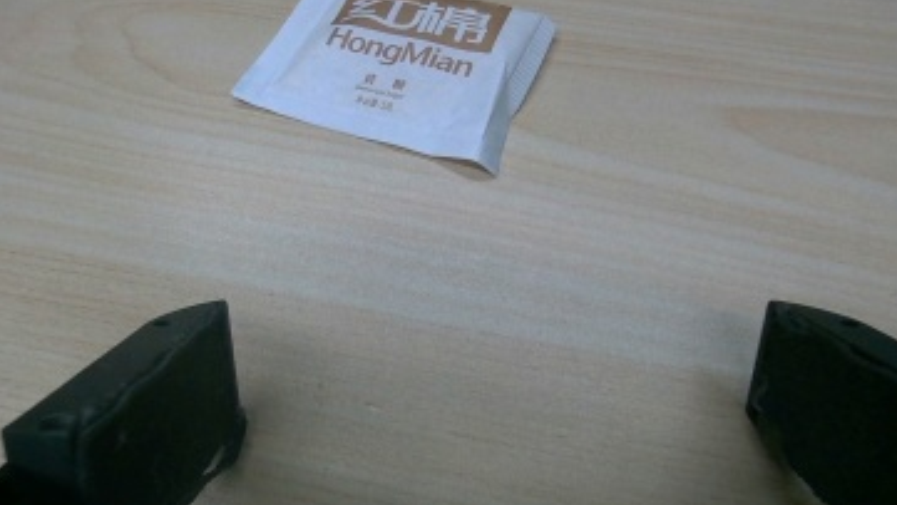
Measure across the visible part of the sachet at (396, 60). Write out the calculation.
True size ≈ 6.6 cm
Opposite edges: (283, 29), (525, 96)
Size in the image = √((525 − 283)² + (96 − 29)²) = 251 px
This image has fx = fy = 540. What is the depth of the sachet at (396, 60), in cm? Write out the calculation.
Distance from the camera = focal length × true size ÷ size in the image = 540 × 6.6 ÷ 251 = 14.2 cm
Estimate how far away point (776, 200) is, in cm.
11.6
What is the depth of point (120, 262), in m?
0.112
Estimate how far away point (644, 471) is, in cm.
9.2
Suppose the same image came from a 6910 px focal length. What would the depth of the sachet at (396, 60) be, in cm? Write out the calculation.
Distance from the camera = focal length × true size ÷ size in the image = 6910 × 6.6 ÷ 251 = 181.7 cm
